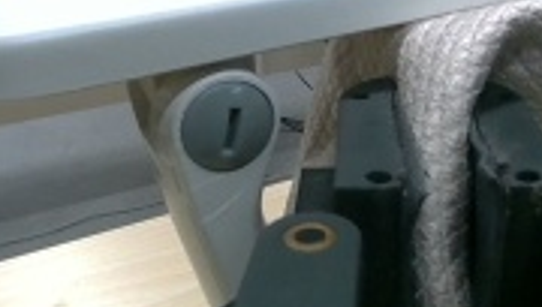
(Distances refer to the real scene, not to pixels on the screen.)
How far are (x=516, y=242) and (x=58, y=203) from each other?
2.065 metres

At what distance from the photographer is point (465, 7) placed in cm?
8.6

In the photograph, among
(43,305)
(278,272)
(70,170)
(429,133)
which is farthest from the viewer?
(70,170)

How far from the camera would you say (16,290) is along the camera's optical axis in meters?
0.554

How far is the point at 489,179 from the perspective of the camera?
0.077 meters

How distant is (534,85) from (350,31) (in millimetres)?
40

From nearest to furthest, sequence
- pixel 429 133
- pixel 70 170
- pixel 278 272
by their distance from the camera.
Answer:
pixel 278 272, pixel 429 133, pixel 70 170

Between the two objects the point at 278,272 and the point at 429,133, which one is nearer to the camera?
the point at 278,272

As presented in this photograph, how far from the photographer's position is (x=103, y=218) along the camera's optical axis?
6.381 ft

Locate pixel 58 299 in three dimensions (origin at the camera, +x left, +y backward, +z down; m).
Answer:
(0.157, -0.539, 0.109)

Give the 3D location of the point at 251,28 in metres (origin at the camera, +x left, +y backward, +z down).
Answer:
(0.002, -0.088, -0.017)

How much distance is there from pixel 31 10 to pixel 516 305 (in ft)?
0.228

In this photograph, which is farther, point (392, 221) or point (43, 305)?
point (43, 305)

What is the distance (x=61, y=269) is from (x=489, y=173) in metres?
0.540

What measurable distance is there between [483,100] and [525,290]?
29 mm

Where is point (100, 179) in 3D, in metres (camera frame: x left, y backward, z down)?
(0.518, -2.158, 0.073)

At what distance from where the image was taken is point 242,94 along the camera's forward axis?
0.090 metres

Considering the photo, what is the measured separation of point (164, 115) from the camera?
3.65 inches

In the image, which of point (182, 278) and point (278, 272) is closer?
point (278, 272)

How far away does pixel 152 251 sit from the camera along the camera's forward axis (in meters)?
0.585

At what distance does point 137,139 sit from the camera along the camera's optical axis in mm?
2399

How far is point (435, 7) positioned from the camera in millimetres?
83
